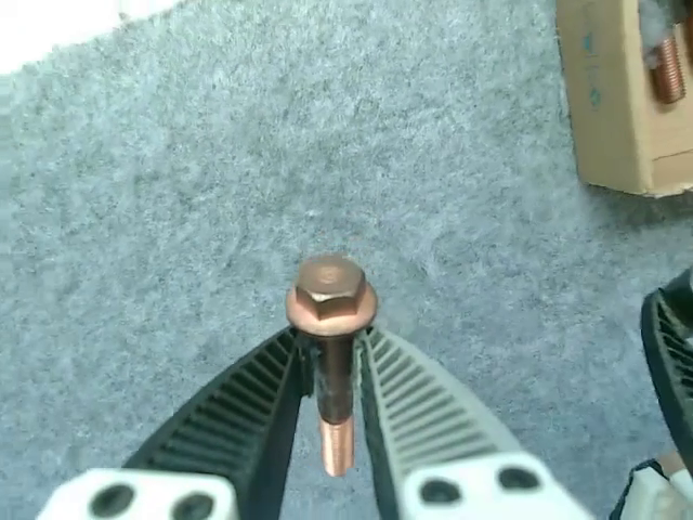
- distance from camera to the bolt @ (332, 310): 10.7 cm
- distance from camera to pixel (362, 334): 11.6 cm
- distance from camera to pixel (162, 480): 7.6 cm
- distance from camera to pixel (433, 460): 8.2 cm
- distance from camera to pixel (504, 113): 22.3 cm
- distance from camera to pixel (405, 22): 21.5 cm
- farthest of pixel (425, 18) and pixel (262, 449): Pixel (425, 18)
